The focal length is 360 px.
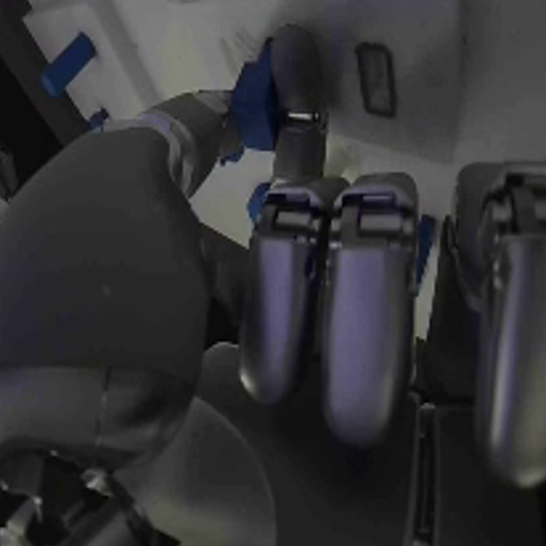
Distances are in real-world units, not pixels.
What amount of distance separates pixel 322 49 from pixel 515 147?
7.0 centimetres

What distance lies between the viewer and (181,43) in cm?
15.9

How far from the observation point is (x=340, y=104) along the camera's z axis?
0.400 ft

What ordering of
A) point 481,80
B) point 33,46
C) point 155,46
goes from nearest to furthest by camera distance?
point 481,80, point 155,46, point 33,46

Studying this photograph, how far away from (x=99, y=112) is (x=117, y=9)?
10.9cm

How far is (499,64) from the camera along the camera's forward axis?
0.280 ft

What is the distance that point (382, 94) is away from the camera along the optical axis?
0.352 feet

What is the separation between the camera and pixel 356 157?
0.500 ft

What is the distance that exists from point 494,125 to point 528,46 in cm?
2.7

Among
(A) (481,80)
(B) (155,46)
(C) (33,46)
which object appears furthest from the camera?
(C) (33,46)

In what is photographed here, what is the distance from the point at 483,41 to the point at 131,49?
0.610 ft

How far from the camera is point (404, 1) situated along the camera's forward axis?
3.13 inches

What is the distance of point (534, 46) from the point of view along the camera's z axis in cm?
7.5

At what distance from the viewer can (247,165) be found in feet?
0.704

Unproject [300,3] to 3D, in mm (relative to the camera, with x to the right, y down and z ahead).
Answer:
(10, -65, 97)

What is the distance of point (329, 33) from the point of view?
10.0cm

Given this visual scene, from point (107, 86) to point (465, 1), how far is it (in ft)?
0.730

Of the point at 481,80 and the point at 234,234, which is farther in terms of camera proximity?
the point at 234,234

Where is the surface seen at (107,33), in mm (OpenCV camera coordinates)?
(-95, -106, 171)

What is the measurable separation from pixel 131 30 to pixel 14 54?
38.7cm

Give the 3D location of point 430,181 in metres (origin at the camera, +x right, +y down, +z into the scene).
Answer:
(0.063, -0.026, 0.136)
